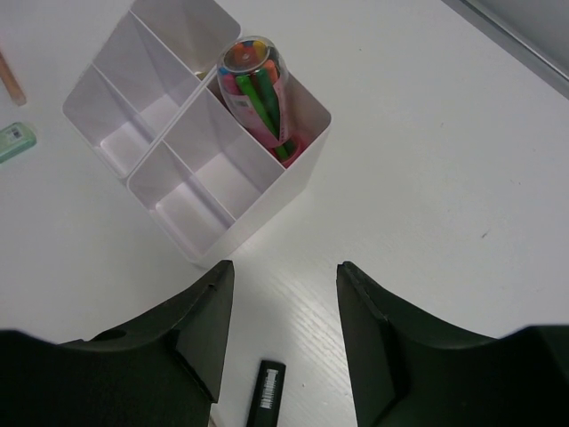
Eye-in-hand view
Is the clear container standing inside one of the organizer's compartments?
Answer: Yes, it is.
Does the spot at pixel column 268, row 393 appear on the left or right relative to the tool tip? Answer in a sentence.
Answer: Pretty sure it's left.
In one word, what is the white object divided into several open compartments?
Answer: Organizer
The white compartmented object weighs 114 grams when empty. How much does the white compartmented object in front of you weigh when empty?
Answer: 114 grams
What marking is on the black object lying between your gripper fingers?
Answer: White printed markings
